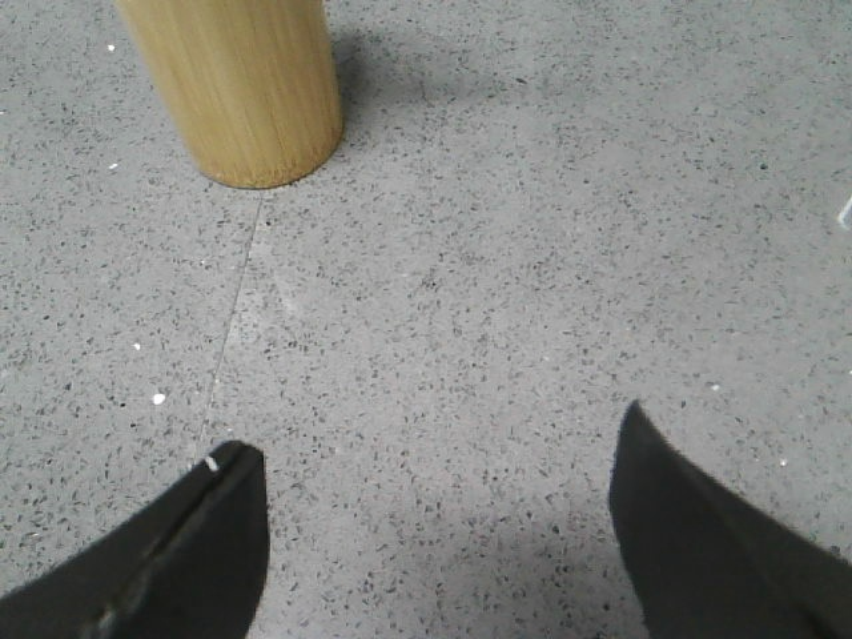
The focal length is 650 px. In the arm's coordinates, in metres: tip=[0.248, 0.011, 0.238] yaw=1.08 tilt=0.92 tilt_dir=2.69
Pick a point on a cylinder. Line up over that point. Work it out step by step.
Cylinder: pixel (241, 69)
Where the gripper would land: (463, 598)
Gap right in the image ~ -0.076 m
Gap up in the image ~ 0.183 m
Image right, in the arm's axes = (cos(yaw), sin(yaw)) = (cos(1.08), sin(1.08)) = (0.471, 0.882)
Image up, in the arm's axes = (-sin(yaw), cos(yaw)) = (-0.882, 0.471)
Move = gap right * image right + gap up * image up = -0.076 * (0.471, 0.882) + 0.183 * (-0.882, 0.471) = (-0.197, 0.019) m
Target = tip + move = (0.248, 0.011) + (-0.197, 0.019) = (0.051, 0.030) m
Distance to move = sqrt((-0.197)**2 + 0.019**2) = 0.198 m
Lined up already (within 0.02 m)? 0.198 >= 0.02, so no
